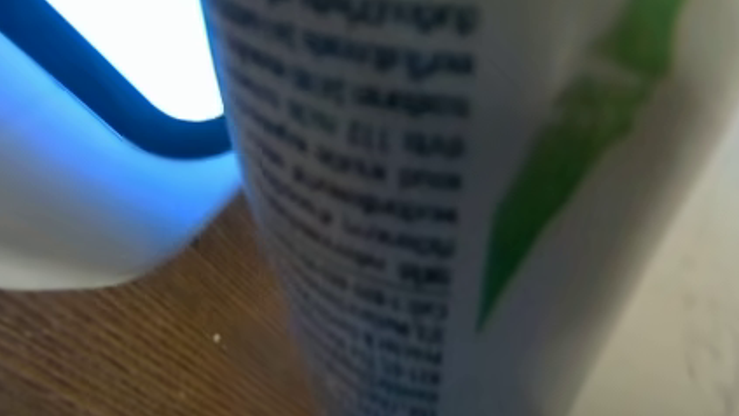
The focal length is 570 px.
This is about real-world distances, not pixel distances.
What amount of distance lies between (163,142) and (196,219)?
0.015 meters

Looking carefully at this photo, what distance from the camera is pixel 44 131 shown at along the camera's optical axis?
77 mm

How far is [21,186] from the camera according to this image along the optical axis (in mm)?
81

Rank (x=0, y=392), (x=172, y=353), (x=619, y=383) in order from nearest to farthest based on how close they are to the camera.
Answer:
(x=0, y=392), (x=172, y=353), (x=619, y=383)

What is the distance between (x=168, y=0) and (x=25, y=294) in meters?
0.088

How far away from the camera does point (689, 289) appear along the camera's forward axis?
25.6cm

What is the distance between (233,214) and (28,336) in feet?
0.206

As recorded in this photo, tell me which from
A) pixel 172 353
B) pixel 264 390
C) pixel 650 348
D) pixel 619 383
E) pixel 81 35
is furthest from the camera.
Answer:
pixel 619 383

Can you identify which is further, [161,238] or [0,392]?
[0,392]

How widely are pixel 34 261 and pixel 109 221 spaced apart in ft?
0.060

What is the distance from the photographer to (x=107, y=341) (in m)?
0.152

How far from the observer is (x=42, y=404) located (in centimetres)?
14.1

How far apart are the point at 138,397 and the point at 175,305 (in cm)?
2.5

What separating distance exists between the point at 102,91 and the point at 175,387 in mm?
114

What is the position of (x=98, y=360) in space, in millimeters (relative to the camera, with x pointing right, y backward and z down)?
(-67, -150, 38)

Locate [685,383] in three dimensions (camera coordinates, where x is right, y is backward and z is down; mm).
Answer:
(191, -329, 106)

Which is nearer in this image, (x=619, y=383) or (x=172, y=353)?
(x=172, y=353)

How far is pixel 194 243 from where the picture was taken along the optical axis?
17.2cm

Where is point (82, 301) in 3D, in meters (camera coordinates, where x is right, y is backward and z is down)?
(-0.069, -0.146, 0.022)

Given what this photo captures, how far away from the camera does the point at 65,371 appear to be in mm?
144

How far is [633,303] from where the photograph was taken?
283 mm

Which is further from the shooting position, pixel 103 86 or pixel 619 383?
pixel 619 383

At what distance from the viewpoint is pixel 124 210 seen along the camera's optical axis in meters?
0.088
